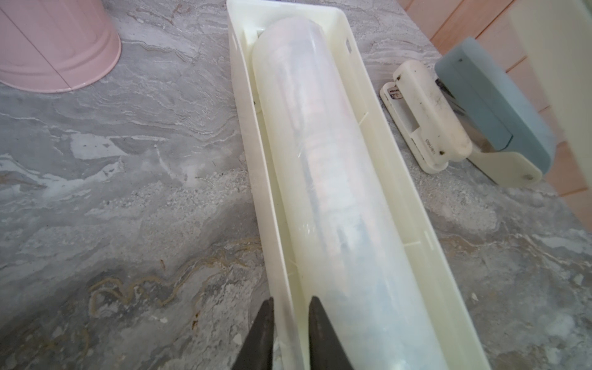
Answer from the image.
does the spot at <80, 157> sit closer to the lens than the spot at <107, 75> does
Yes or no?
yes
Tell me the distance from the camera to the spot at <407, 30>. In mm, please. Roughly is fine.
293
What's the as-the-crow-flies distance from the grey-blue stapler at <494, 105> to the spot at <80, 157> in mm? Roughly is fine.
339
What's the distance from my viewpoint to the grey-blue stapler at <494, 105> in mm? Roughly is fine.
188
